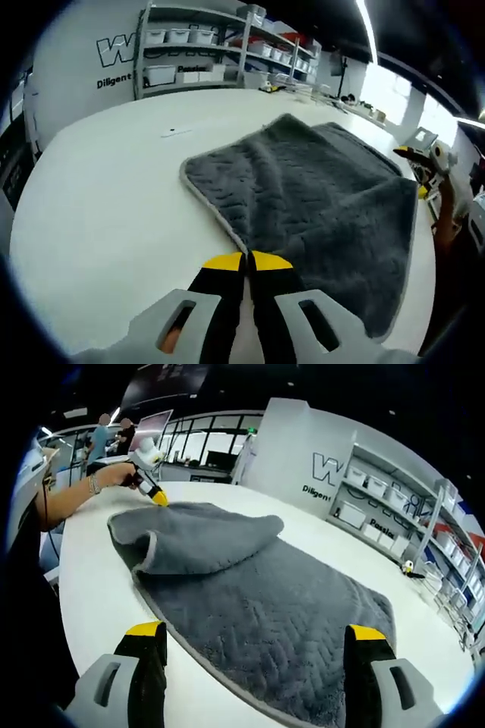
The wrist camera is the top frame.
(1) pixel (232, 159) further than 30 cm from cam
(yes/no)
Solution: No
(2) Pixel (310, 170) — depth?
Solution: 23.9 cm
(3) depth from camera for pixel (202, 87)
Solution: 235.7 cm
